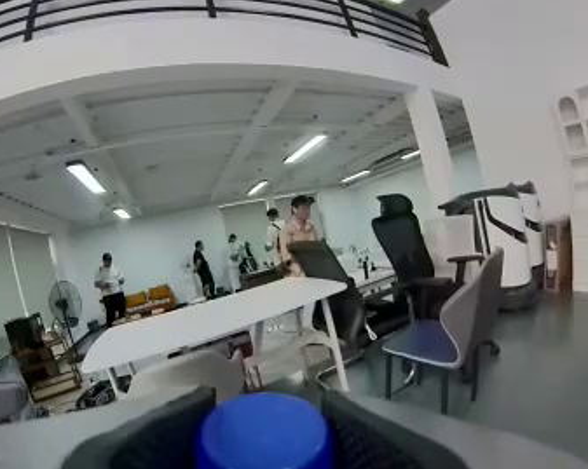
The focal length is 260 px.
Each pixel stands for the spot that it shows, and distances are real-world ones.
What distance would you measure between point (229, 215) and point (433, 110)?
424.0 cm

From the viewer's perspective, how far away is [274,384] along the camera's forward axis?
168.1cm

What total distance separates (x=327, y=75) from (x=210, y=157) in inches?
101.60

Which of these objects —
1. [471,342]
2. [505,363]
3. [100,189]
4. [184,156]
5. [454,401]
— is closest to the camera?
[471,342]

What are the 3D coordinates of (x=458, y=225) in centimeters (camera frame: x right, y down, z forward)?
(139.7, -9.4, 208.8)

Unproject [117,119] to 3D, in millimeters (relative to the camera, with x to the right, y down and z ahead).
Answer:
(-1757, -1215, 2260)

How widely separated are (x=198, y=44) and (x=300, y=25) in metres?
1.256

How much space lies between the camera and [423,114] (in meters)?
2.733

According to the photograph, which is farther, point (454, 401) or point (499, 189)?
point (499, 189)

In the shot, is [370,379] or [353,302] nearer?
[353,302]

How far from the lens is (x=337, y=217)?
5.776 m

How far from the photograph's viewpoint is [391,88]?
2635mm

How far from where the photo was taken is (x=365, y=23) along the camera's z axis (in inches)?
106.22

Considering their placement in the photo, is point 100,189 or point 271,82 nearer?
point 271,82

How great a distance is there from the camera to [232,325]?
942mm

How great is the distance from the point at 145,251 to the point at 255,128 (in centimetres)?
360.6

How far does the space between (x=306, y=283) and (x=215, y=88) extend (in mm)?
2105

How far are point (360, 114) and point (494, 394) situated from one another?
3.866 metres

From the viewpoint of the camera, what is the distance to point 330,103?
3.351m

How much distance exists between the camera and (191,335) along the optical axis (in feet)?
2.938

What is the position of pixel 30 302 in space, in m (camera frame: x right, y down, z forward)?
(-4.488, 1.072, 3.155)

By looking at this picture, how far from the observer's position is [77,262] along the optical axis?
14.474 feet

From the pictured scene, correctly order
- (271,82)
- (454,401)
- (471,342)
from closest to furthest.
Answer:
(471,342), (454,401), (271,82)
